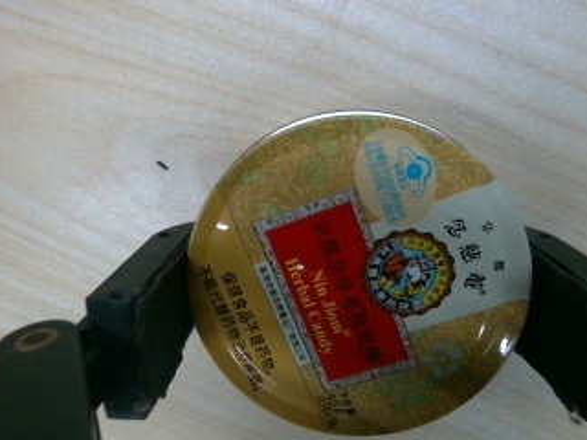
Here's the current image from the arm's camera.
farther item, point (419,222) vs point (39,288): point (39,288)
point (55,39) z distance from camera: 10.0 cm
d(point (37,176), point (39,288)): 3.3 cm
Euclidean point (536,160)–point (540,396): 6.5 cm
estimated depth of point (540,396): 10.6 cm
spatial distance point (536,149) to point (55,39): 12.0 cm
